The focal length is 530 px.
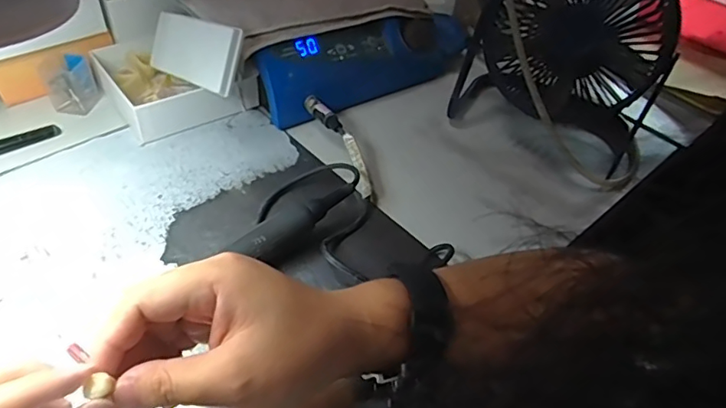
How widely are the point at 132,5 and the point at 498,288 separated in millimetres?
470

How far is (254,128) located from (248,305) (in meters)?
0.31

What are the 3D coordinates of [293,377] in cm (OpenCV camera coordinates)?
(-3.3, 8.3, 25.4)

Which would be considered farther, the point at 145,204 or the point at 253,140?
the point at 253,140

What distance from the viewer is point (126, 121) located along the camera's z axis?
1.734 feet

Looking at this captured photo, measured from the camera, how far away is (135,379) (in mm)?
244

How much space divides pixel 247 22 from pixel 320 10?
83mm

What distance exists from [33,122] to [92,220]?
0.16 meters

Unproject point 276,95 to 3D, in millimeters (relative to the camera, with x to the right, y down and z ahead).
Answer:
(-85, -106, 519)

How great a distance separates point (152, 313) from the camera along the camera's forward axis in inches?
9.70

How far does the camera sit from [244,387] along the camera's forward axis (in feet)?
0.80

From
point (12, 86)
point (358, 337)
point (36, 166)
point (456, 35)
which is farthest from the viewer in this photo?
point (456, 35)

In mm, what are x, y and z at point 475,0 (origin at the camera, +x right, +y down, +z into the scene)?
(136, -246, 641)

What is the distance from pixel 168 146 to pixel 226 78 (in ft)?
0.30

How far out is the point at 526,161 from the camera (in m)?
0.54

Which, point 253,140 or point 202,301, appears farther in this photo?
point 253,140

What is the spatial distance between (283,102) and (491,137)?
0.727ft

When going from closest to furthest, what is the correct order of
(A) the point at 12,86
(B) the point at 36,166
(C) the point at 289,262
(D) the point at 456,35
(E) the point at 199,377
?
1. (E) the point at 199,377
2. (C) the point at 289,262
3. (B) the point at 36,166
4. (A) the point at 12,86
5. (D) the point at 456,35

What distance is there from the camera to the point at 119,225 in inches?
17.05

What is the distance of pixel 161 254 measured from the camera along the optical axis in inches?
16.33

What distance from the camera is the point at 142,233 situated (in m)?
0.43

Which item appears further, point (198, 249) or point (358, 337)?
point (198, 249)

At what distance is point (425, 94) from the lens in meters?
0.62
